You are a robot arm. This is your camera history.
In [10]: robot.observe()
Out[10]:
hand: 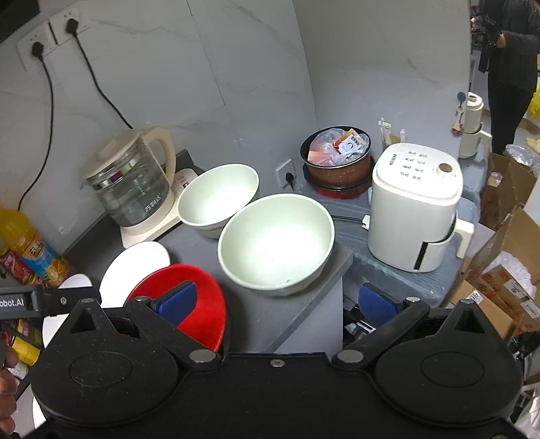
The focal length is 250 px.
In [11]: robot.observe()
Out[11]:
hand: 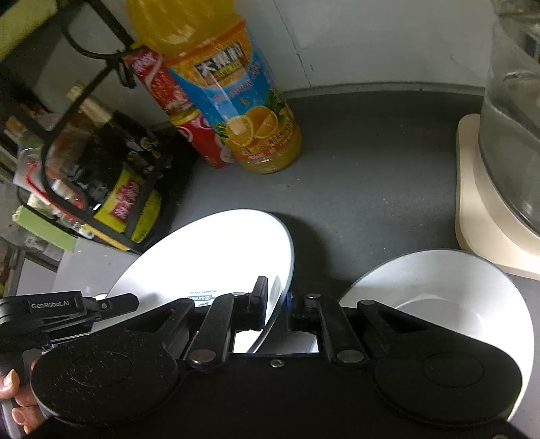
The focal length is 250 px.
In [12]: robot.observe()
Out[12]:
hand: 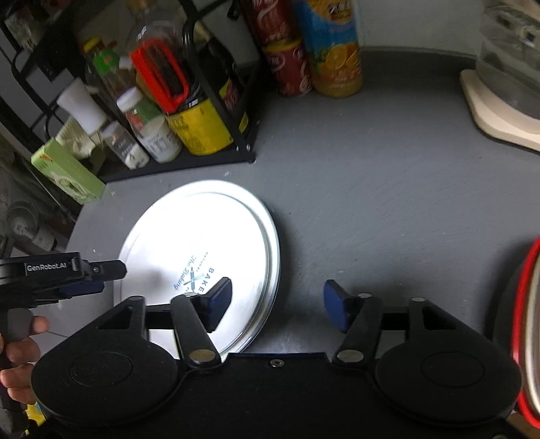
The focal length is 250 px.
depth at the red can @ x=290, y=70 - 0.33 meters
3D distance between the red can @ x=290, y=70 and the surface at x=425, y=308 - 0.36 meters
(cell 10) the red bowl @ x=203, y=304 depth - 0.31 meters
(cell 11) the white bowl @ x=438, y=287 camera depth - 0.15 meters
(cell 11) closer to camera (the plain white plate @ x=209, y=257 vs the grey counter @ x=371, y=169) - the plain white plate
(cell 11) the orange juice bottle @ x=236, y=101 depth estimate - 0.19 meters
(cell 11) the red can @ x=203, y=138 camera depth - 0.27 meters
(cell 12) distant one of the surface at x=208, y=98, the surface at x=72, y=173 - the surface at x=72, y=173
